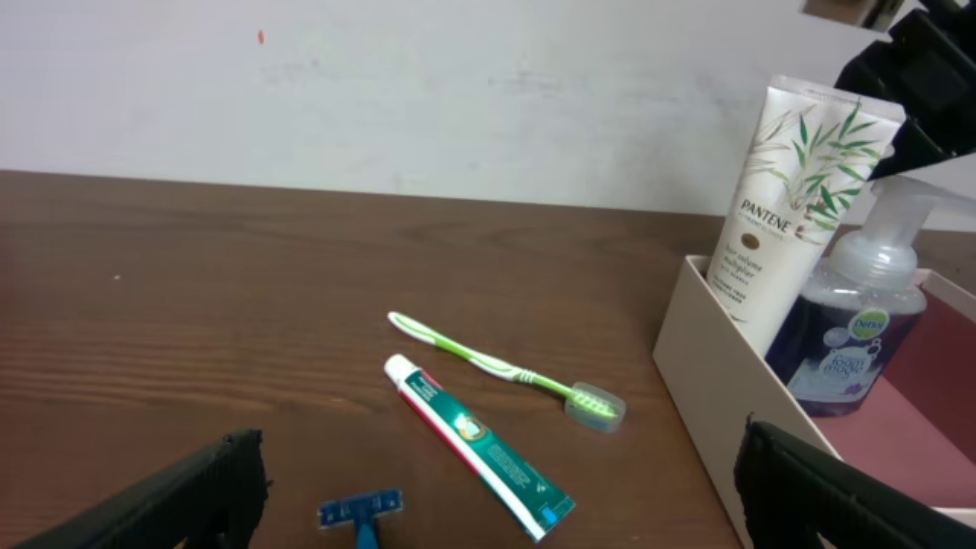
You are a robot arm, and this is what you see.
end effector to the bottle at (859,307) axial - 187 mm.
the bottle at (859,307) left/right from fingers - Right 224 mm.
finger alignment to the tube at (825,128) - Right 169 mm, up 30 mm.
the toothbrush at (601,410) forward distance from tips along the approach axis - 175 mm.
the tube at (825,128) z distance from camera - 247 mm.
